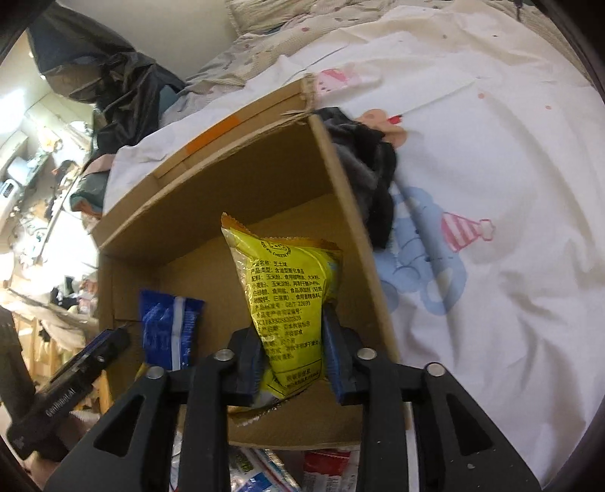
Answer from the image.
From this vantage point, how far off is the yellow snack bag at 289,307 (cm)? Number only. 9.9
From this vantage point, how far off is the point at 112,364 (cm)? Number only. 18.0
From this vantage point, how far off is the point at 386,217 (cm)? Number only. 19.3
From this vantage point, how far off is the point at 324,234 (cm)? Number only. 21.2
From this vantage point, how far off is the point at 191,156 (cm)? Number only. 31.6
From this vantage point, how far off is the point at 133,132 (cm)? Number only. 50.9
